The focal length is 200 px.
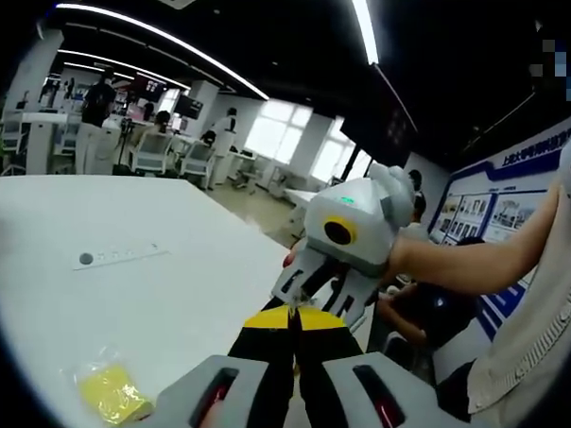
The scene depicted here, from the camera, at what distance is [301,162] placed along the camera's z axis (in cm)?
503.4

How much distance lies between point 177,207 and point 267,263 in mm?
435

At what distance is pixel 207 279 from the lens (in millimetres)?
457

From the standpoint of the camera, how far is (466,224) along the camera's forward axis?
1912 mm

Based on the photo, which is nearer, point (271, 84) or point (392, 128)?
point (392, 128)

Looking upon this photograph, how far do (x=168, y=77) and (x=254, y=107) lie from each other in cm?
324.1

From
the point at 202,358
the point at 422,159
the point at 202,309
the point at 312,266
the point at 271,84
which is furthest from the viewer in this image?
the point at 271,84

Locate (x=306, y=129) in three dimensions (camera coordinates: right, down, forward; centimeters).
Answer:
(54.7, -222.7, 496.3)

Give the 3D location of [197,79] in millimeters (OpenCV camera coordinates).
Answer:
(-2990, -4434, 5085)

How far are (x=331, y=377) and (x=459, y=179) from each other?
4267mm

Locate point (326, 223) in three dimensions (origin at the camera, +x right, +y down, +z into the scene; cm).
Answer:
(3.0, 0.7, 14.3)

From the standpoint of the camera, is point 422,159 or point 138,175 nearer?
point 138,175

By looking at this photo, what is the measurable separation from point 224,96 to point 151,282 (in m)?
7.151

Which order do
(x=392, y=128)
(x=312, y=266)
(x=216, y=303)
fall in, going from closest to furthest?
(x=312, y=266) → (x=216, y=303) → (x=392, y=128)

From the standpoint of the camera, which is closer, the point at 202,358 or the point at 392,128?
the point at 202,358

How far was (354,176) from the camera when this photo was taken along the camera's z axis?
4.486 metres

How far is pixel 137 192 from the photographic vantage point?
684 mm

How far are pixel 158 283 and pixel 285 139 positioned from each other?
17.407 ft

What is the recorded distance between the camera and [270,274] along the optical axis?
0.599 m

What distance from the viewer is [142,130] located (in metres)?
1.854

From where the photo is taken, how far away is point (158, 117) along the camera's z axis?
1.899 metres

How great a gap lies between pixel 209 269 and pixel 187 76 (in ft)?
23.454

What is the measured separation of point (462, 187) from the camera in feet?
8.018
